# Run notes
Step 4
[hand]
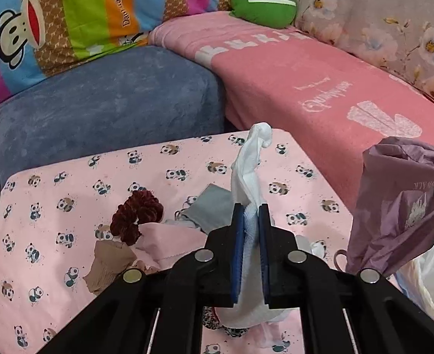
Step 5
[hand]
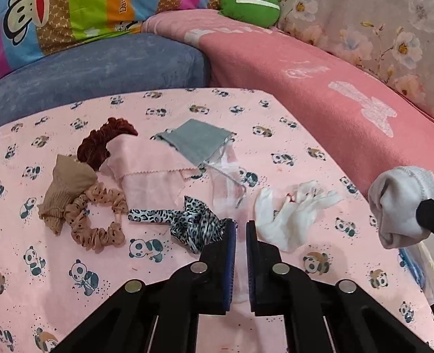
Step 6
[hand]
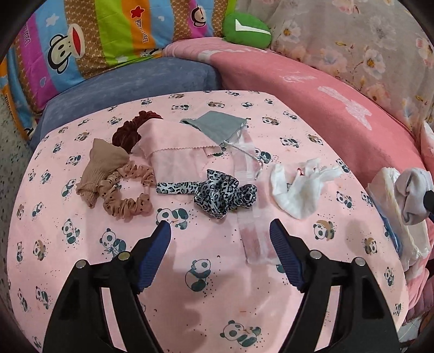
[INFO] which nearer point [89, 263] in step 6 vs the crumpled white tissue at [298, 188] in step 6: Point [89, 263] in step 6
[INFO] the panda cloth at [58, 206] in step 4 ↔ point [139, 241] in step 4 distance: 0.175 m
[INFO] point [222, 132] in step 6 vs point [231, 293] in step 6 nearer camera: Point [231, 293] in step 6
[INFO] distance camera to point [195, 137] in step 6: 0.203 m
